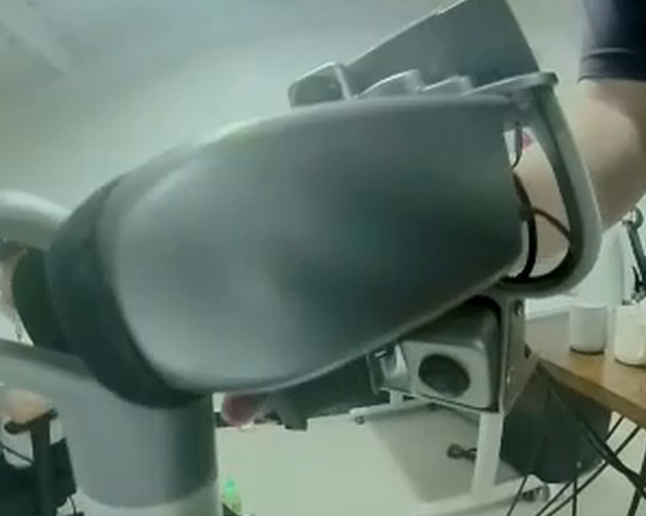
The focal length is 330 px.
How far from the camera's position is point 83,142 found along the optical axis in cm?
189.0

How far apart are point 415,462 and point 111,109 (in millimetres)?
2842

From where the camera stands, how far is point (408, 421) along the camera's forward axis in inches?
79.97

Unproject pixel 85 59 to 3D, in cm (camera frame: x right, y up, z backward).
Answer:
(-152.6, 161.0, -192.7)

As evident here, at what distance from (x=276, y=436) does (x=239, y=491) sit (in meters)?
0.570

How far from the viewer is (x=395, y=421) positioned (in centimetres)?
204.2

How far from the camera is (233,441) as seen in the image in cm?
181.9

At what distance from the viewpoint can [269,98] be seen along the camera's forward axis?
7.023 ft

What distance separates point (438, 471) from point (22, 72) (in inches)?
148.94

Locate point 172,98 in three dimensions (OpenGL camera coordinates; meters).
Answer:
(-0.891, 1.114, -2.022)

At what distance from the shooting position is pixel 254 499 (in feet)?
4.126

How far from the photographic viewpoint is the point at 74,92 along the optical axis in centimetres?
189.9

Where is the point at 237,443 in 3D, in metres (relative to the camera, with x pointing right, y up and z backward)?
(-0.464, -1.148, -1.790)

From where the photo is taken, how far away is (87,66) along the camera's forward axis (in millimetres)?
1927

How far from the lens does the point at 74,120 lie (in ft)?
6.193

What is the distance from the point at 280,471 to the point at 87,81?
9.462ft
